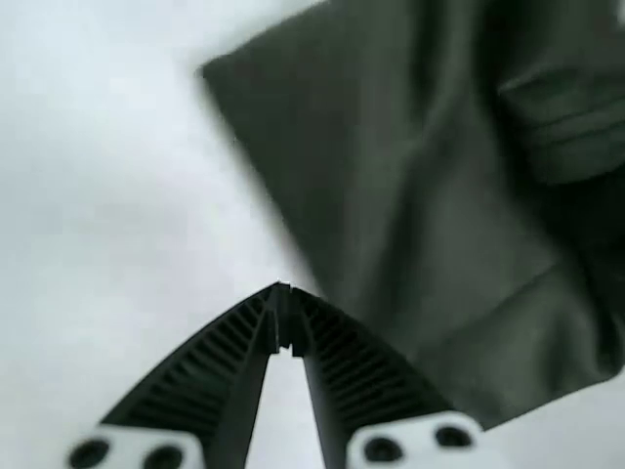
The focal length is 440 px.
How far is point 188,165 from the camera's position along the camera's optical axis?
0.171 meters

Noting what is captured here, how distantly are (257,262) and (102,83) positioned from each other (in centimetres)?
8.9

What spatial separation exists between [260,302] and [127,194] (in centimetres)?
8.6

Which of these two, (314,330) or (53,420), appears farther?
(53,420)

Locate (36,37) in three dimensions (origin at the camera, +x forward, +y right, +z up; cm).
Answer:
(15.3, -9.6, 6.9)

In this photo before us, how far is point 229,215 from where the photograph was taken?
0.589 ft

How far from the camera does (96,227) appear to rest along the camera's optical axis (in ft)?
0.585

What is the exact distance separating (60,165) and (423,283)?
0.512 ft

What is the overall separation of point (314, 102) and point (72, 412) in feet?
0.615

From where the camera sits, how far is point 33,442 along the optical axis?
0.220 meters

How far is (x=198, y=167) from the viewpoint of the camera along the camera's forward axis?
0.172m

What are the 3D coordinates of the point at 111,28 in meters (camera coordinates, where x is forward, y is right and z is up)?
(0.153, -0.069, 0.071)

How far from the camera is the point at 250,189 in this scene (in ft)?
0.576

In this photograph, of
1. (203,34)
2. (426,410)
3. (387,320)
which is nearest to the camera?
(426,410)

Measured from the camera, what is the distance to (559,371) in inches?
8.18

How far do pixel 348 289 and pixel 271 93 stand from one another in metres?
0.088

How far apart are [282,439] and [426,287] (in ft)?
0.338

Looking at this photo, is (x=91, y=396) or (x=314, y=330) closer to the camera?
(x=314, y=330)

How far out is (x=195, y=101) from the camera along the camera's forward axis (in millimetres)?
162

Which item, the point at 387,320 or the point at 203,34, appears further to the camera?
the point at 387,320

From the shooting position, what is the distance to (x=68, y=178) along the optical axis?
0.171 m

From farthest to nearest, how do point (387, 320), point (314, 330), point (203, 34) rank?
point (387, 320) → point (203, 34) → point (314, 330)

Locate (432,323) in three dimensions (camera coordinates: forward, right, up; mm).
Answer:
(205, 56, -41)
